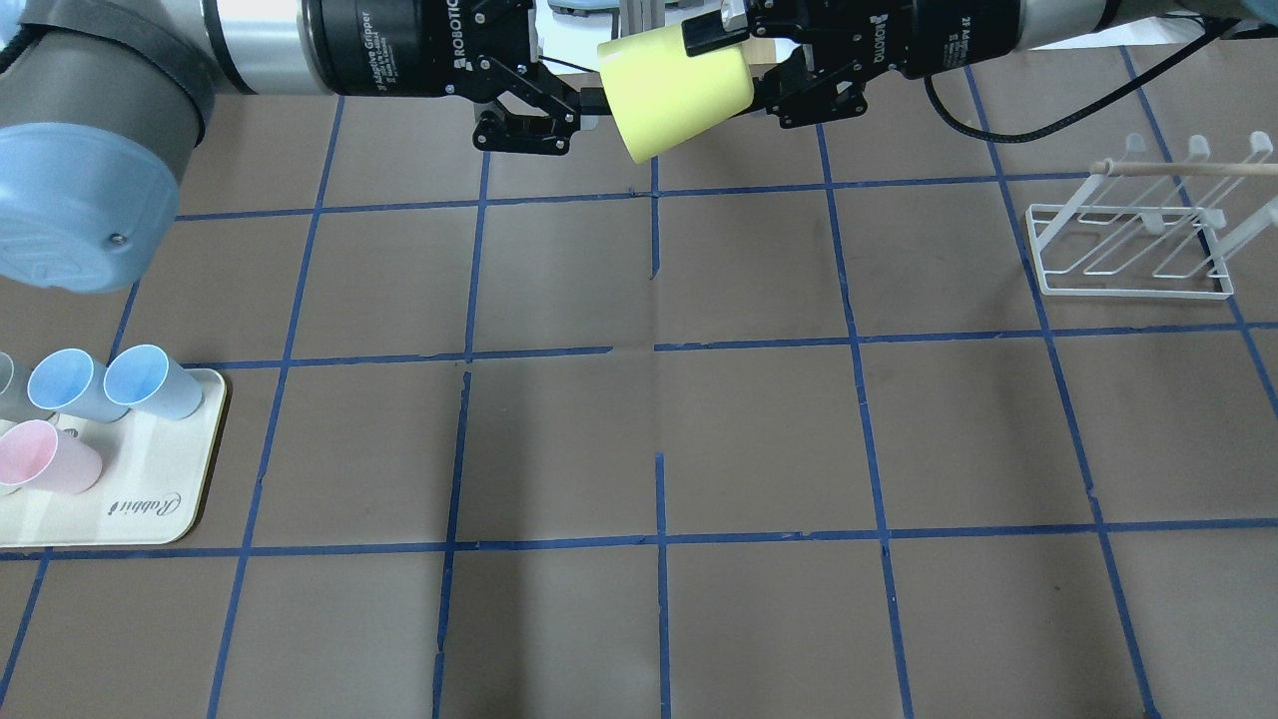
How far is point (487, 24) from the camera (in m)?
0.37
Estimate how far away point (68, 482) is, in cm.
82.0
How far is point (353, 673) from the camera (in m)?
0.74
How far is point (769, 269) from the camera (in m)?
0.92
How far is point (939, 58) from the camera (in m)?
0.40
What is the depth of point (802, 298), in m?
0.90
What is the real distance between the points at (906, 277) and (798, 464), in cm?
29.7
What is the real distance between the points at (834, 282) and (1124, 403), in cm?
36.5
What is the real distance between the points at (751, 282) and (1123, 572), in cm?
52.4
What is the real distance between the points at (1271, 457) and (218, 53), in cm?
105.6
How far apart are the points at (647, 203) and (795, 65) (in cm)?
54.0
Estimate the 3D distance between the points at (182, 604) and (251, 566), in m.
0.08
